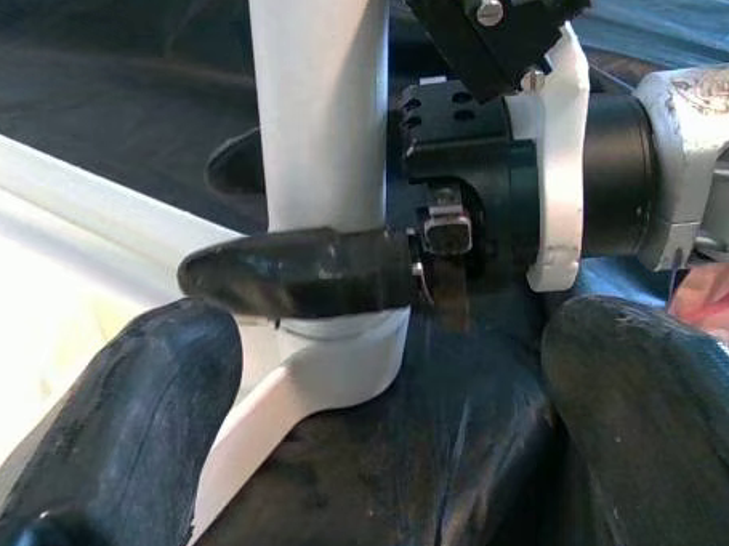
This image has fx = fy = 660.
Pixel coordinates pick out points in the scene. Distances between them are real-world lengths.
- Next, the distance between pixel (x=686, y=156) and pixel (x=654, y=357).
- 11.8 cm.
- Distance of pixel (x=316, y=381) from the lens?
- 22.8 cm.
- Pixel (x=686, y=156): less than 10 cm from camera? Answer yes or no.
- No.
